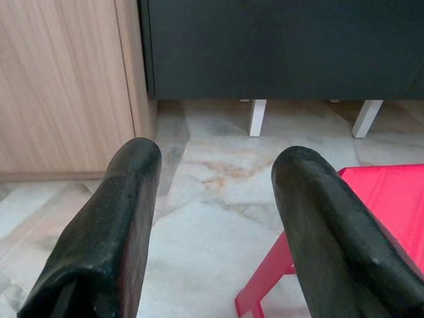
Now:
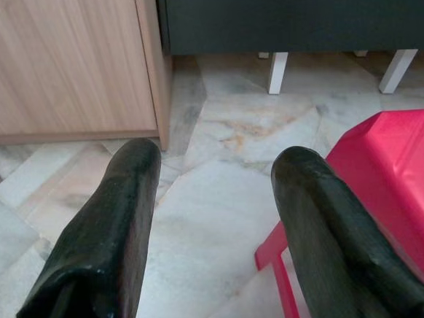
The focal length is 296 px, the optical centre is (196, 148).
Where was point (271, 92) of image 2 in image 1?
[251, 134]
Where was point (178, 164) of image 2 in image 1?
[160, 205]
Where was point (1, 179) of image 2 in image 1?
out of view
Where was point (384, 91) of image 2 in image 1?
[356, 136]
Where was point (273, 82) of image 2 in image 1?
[253, 125]
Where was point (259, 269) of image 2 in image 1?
[240, 316]
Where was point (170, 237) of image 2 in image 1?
[149, 282]
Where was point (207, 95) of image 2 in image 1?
[190, 137]
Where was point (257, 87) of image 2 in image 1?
[238, 130]
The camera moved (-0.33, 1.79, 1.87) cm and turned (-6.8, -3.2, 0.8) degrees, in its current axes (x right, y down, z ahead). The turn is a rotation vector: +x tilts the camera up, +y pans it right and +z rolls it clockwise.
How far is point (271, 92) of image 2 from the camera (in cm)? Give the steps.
In image 1: (251, 134)
Lens distortion: small
With the camera's turn undone = (251, 134) rotated by (6.8, 3.2, -0.8) degrees = (269, 97)
Shift in y = 97 − 92 = 5 px, too small to triangulate
Estimated depth ≈ 106.4 cm
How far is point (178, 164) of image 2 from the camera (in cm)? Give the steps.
In image 1: (160, 205)
Lens distortion: small
With the camera's turn undone = (160, 205) rotated by (6.8, 3.2, -0.8) degrees = (178, 169)
Shift in y = 169 − 164 = 5 px, too small to triangulate
Estimated depth ≈ 85.9 cm
